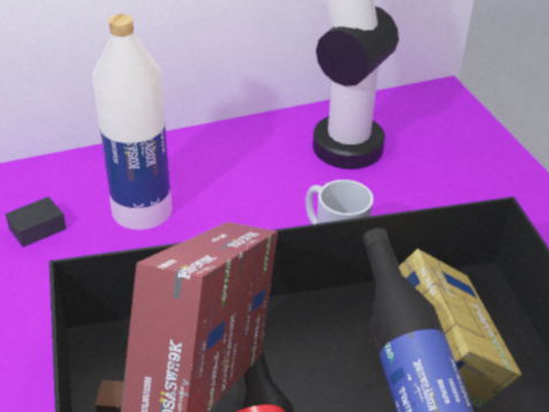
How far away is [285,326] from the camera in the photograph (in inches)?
42.50

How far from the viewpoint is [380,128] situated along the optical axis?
1364mm

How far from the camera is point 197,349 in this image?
2.450ft

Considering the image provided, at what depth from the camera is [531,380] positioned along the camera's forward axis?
102.0 centimetres

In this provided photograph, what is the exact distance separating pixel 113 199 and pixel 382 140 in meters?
0.436

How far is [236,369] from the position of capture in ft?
2.914

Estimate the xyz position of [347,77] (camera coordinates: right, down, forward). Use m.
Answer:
(0.107, -0.189, 1.235)

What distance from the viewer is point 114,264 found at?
1.020 meters

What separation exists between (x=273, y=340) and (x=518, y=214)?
0.359m

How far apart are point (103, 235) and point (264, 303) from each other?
0.349 meters

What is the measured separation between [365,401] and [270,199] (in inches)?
15.36

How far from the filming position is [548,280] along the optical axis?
103.4 centimetres

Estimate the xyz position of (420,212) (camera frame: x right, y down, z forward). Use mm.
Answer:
(188, 8, 1079)

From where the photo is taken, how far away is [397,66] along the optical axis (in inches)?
58.99

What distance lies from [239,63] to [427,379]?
0.694 metres

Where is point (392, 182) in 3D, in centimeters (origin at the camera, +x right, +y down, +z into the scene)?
(18.6, -3.7, 131.4)

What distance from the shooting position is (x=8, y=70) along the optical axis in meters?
1.240
